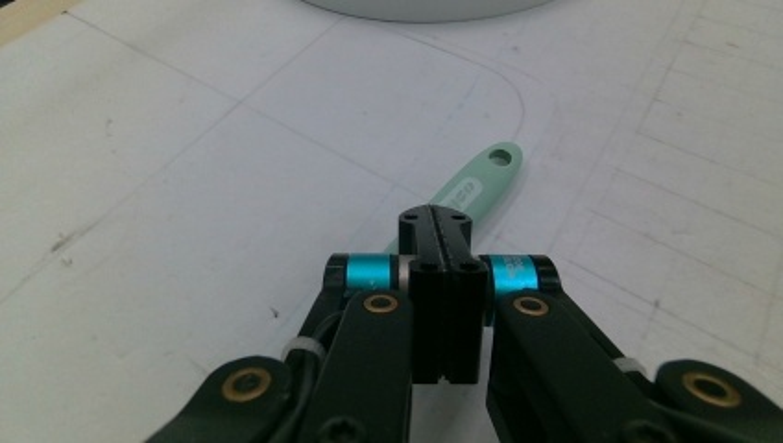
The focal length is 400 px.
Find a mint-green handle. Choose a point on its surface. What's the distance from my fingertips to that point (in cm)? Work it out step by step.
Where the fingertips would meet: pixel (428, 244), depth ≈ 11.2 cm
Mint-green handle: pixel (471, 192), depth ≈ 11.6 cm
Ahead = object depth − fingertip depth = 11.6 − 11.2 = 0.4 cm
Right of the fingertips ≈ 1.3 cm
Down from the fingertips ≈ -1.5 cm
Total distance = √(ahead² + right² + down²) = √(0.4² + 1.3² + (-1.5)²) = 2.0 cm
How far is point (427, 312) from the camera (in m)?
0.074
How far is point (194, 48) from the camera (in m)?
0.176
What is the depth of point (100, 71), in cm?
17.0
